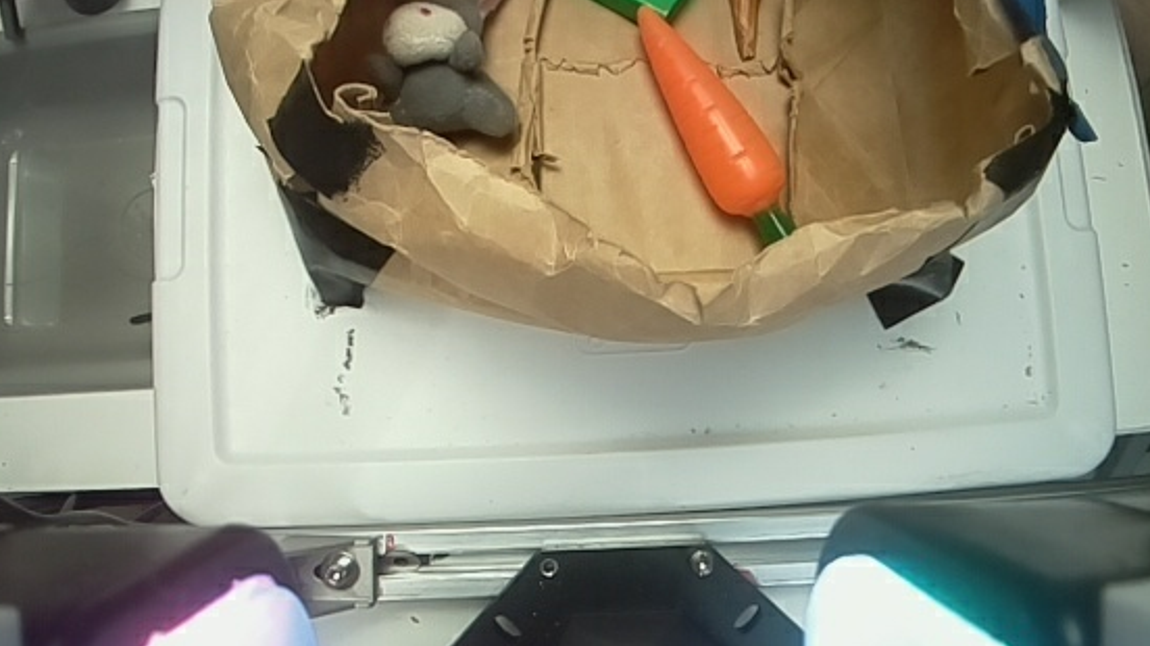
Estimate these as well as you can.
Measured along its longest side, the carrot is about ten centimetres.
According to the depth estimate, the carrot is twenty-seven centimetres from the camera.
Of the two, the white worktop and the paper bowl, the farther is the white worktop.
